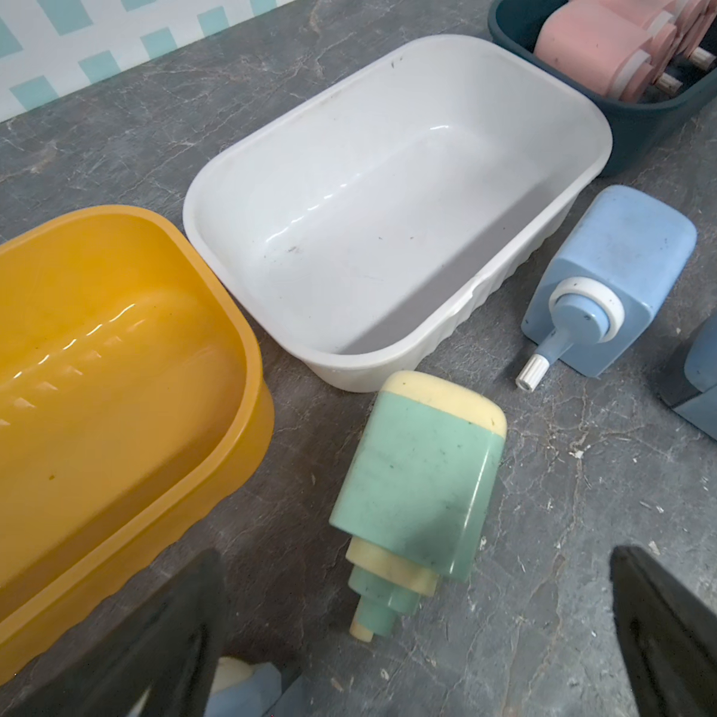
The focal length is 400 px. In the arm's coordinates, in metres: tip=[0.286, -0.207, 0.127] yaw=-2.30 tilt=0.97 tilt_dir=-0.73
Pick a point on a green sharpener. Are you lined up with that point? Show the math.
Green sharpener: pixel (424, 477)
Where the gripper would land if it went straight down: (412, 576)
Offset right in the picture ~ 0.004 m
Offset up in the picture ~ 0.029 m
Picture right, in the arm's axes = (cos(yaw), sin(yaw)) = (cos(-2.30), sin(-2.30)) = (-0.666, -0.746)
Picture up, in the arm's axes = (-sin(yaw), cos(yaw)) = (0.746, -0.666)
Move = offset right * picture right + offset up * picture up = 0.004 * (-0.666, -0.746) + 0.029 * (0.746, -0.666) = (0.019, -0.022) m
New position = tip + move = (0.286, -0.207) + (0.019, -0.022) = (0.305, -0.229) m
Distance to move = sqrt(0.019**2 + (-0.022)**2) = 0.029 m
Lined up (within 0.02 m)? 0.029 >= 0.02, so no
